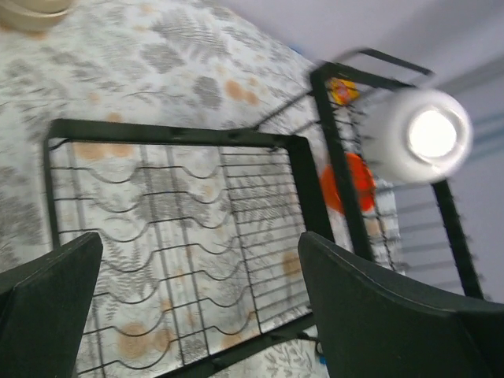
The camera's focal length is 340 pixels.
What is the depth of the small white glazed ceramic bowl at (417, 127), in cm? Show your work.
Real span: about 9.9 cm
Opposite edges: (415, 88), (418, 182)
Span in the image = sqrt((418 - 415)^2 + (182 - 88)^2) = 94 px
Distance from the camera = focal length * real span / span in the image = 340 * 9.9 / 94 = 35.8 cm
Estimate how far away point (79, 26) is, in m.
0.45
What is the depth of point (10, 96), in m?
0.38
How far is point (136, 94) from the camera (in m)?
0.48
